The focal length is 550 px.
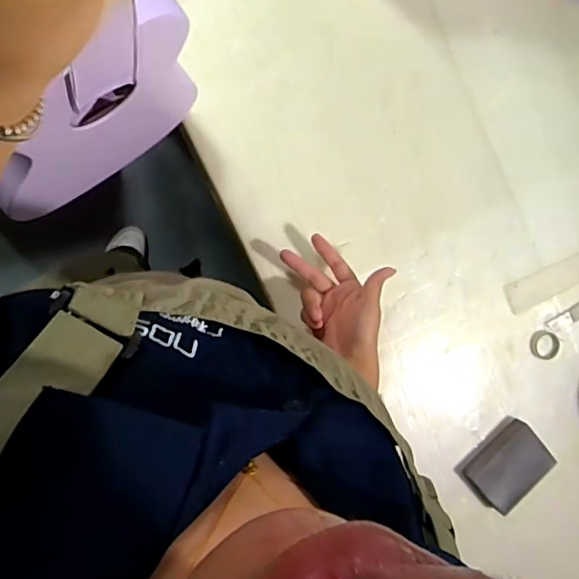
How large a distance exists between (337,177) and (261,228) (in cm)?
10.7

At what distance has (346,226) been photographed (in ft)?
2.076

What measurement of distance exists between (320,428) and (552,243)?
0.514m

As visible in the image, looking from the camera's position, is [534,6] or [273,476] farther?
[534,6]

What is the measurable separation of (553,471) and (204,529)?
614mm

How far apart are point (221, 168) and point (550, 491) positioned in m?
0.554

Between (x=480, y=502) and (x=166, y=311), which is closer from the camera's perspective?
(x=166, y=311)

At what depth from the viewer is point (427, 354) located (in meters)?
0.657

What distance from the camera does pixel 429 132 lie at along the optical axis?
0.641 meters

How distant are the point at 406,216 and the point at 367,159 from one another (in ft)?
0.268

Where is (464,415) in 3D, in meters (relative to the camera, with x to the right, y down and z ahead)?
(0.213, 0.154, 0.668)

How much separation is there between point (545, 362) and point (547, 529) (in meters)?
0.203

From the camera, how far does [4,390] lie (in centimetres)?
19.4

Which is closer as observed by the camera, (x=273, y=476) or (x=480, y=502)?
(x=273, y=476)

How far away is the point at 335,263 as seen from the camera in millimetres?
594

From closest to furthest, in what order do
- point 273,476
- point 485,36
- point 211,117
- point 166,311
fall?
1. point 273,476
2. point 166,311
3. point 211,117
4. point 485,36

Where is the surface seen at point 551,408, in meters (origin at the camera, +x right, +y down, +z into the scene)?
(0.324, 0.147, 0.676)

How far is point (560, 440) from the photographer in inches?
26.62

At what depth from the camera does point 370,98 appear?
631mm

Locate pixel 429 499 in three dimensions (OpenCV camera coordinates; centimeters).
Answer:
(8.7, 13.0, 33.9)

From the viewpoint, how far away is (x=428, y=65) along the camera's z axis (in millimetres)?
637

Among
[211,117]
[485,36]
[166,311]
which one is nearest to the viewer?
[166,311]

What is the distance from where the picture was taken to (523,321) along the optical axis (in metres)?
0.668
